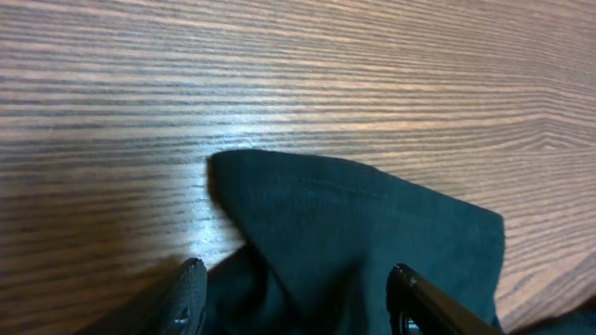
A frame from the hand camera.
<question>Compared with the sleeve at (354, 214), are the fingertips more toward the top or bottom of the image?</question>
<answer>Bottom</answer>
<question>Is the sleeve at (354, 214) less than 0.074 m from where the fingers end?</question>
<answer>Yes</answer>
